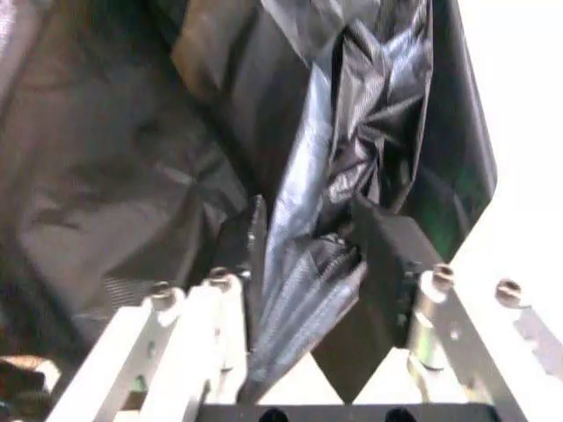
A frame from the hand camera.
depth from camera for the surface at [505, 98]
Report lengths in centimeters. 26.3 cm
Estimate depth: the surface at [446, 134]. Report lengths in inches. 9.7 in
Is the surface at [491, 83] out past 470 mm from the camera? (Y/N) N
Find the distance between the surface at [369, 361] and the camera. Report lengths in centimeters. 32.9 cm
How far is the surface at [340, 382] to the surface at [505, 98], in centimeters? 29.0 cm
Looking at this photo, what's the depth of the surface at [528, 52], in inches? 9.8 in
